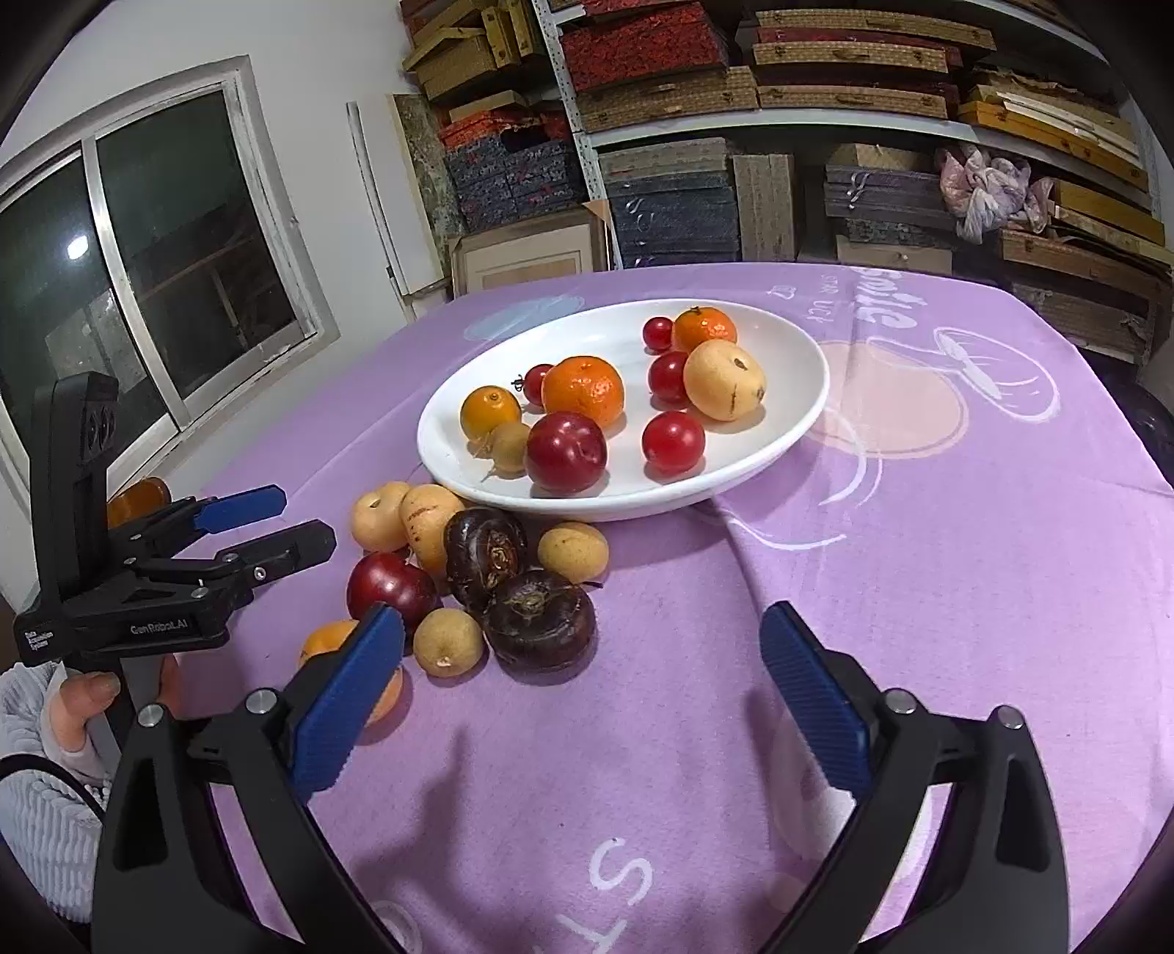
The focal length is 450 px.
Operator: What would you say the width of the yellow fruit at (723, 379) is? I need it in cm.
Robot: 4.6
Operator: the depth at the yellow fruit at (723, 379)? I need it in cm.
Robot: 22.6
